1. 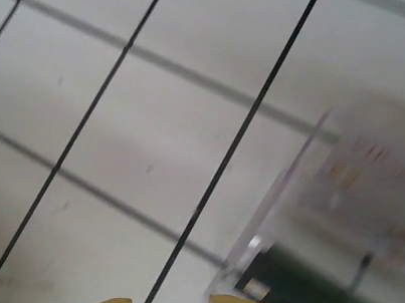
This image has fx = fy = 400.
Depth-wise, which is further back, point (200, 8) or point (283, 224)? point (200, 8)
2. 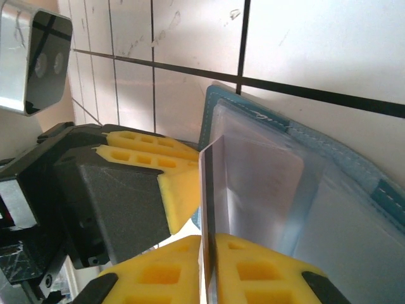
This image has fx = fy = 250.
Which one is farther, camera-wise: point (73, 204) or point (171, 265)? point (73, 204)
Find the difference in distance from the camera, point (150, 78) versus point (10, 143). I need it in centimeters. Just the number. 8.8
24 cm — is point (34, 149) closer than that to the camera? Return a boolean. True
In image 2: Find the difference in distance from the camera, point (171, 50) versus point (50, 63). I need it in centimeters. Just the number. 6.6
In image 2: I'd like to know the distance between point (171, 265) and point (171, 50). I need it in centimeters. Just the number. 14.7
